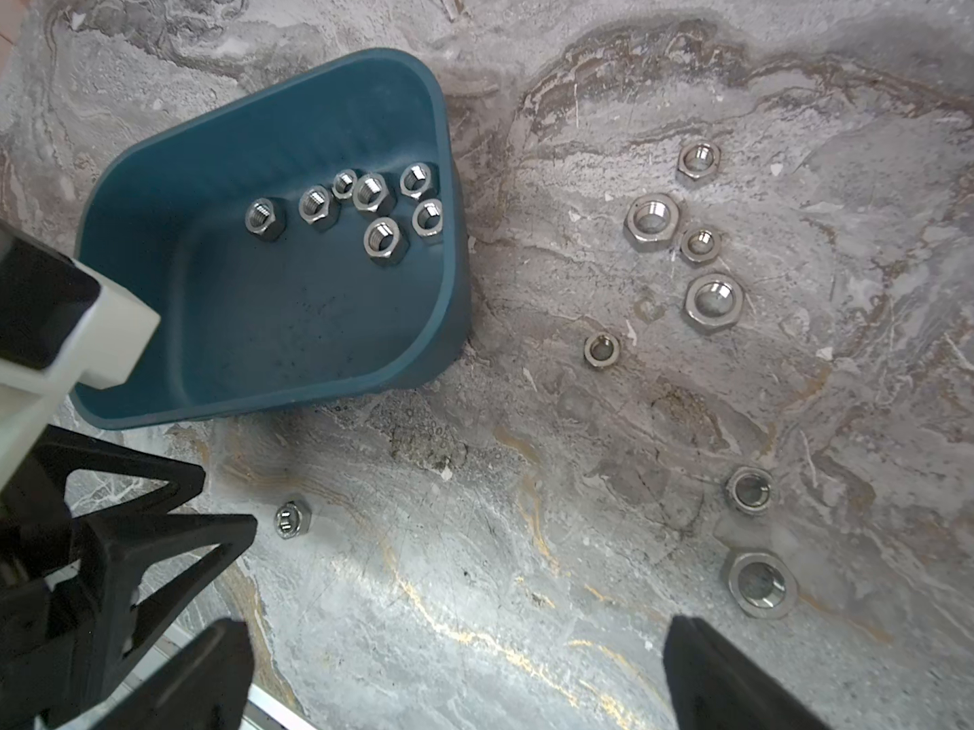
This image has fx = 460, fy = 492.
How far sideways must you move the gripper to be aligned with the dark teal storage box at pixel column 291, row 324, in inches?
4.5 inches left.
Left or right: which way must the jaws travel to line up with the nut at pixel column 653, row 213?
Right.
If I'm looking through this camera, how far away is the dark teal storage box, in inches?
About 11.7 inches.
